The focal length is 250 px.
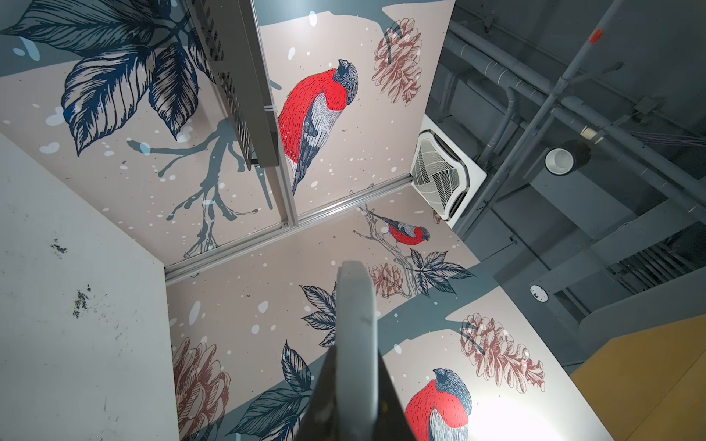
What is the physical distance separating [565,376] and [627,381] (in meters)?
0.738

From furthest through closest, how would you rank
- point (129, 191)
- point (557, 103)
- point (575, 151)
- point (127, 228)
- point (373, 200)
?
1. point (557, 103)
2. point (575, 151)
3. point (373, 200)
4. point (127, 228)
5. point (129, 191)

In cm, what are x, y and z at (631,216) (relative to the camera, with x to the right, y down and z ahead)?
(167.6, 0.8, 148.7)

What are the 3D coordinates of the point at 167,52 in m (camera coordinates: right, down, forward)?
(-0.325, -0.268, 0.439)

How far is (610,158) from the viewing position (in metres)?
1.518

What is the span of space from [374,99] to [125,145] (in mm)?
601

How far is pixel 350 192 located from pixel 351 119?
30.1 centimetres

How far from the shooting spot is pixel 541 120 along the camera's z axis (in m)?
1.660

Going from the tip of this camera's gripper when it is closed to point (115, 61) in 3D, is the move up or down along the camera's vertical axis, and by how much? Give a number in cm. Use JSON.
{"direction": "up", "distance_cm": 29.0}

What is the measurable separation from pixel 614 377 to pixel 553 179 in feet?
3.897

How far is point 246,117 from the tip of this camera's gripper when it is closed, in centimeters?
41.2

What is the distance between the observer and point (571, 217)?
1786 millimetres

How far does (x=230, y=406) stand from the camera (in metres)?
0.630

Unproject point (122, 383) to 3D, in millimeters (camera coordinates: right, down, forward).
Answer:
(-413, 285, 448)

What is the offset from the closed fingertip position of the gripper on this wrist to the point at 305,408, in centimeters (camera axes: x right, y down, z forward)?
(-11.7, 40.6, 53.4)

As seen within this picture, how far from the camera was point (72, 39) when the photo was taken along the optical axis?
374 millimetres

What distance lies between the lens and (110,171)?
0.525 meters

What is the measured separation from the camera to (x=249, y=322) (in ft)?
2.416

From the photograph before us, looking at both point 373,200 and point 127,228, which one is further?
point 373,200

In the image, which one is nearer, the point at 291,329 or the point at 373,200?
the point at 291,329

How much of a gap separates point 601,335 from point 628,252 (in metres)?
0.590

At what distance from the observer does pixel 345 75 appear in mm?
634

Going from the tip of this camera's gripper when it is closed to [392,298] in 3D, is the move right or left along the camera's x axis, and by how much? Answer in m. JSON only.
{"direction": "right", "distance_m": 0.130}

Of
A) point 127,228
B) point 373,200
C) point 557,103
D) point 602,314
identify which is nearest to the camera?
point 127,228

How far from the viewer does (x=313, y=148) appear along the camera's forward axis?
744mm

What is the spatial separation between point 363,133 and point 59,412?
0.802 meters

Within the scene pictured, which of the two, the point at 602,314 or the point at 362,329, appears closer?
the point at 362,329
